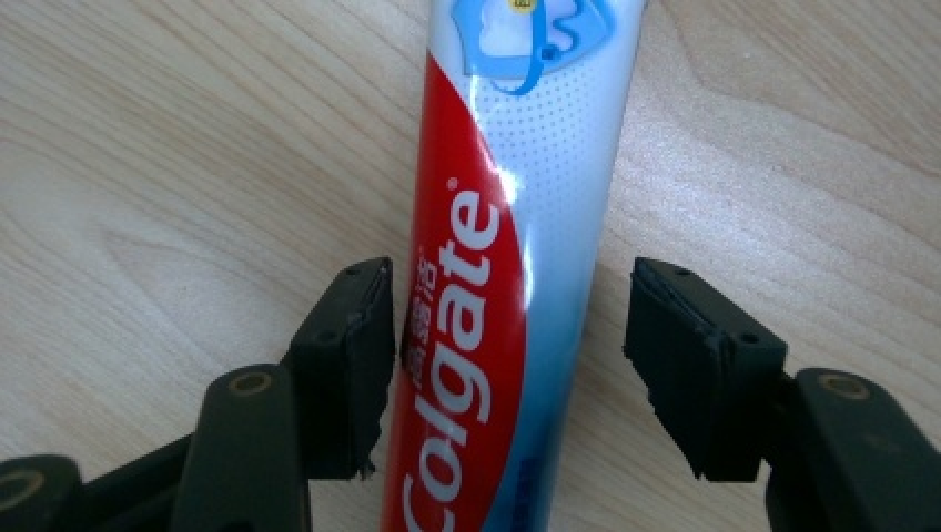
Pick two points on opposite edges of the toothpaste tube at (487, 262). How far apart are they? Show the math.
Physical size ≈ 3.0 cm
Opposite edges: (412, 255), (591, 272)
Size in pixels = √((591 − 412)² + (272 − 255)²) = 180 px
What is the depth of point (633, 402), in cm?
12.8
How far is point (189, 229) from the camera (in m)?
0.13
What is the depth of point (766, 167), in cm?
11.8
